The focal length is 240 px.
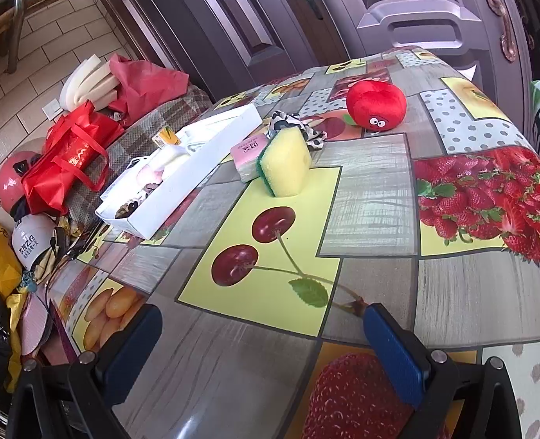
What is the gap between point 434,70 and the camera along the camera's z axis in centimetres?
28.8

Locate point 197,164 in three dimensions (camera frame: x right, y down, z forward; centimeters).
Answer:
(-10.3, -8.0, 32.8)

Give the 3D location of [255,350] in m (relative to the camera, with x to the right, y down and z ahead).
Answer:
(-0.008, 0.073, 0.122)

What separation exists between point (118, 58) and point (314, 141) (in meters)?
0.893

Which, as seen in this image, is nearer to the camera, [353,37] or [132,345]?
[132,345]

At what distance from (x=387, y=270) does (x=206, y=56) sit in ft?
3.947

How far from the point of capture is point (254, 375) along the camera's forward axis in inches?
4.30

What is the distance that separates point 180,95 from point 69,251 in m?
0.703

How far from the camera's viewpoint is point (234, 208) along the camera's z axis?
0.242 m

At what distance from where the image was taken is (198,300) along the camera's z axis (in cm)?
16.8

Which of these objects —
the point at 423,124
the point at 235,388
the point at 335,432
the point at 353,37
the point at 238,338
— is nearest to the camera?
the point at 335,432

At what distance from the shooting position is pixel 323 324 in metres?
0.118

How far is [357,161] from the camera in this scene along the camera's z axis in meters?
0.214

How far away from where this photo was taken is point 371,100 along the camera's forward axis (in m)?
0.207

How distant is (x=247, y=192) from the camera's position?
256 millimetres

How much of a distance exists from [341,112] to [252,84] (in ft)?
3.007

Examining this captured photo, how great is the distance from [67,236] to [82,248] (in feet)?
0.988

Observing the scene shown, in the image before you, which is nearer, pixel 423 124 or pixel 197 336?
pixel 197 336

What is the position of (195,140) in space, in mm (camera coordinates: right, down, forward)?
(-163, -177, 497)

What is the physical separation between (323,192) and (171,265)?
0.156 meters

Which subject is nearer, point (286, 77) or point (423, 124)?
point (423, 124)

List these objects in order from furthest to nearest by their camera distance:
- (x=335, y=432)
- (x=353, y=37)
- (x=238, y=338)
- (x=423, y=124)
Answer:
(x=353, y=37) → (x=423, y=124) → (x=238, y=338) → (x=335, y=432)

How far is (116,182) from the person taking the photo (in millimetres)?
531
